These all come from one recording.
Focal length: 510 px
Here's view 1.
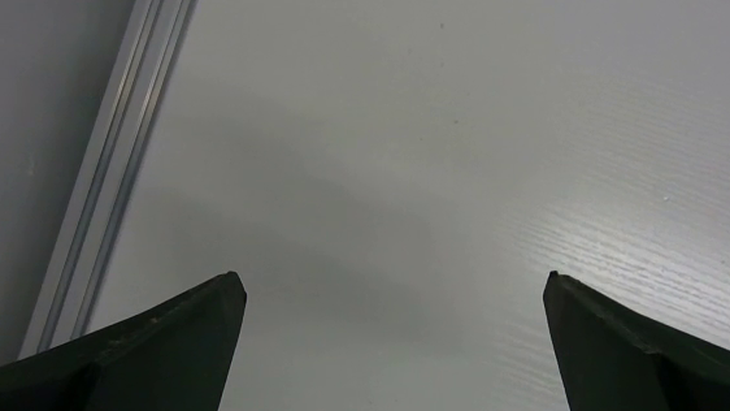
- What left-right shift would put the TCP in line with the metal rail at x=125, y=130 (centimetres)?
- Left 16.3 centimeters.
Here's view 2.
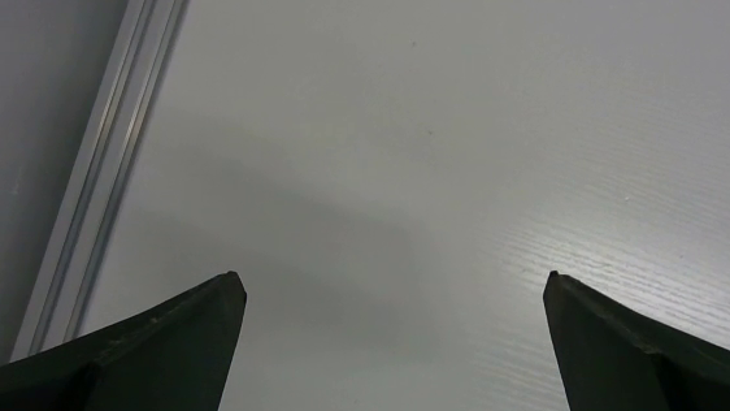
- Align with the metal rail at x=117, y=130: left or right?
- Left.
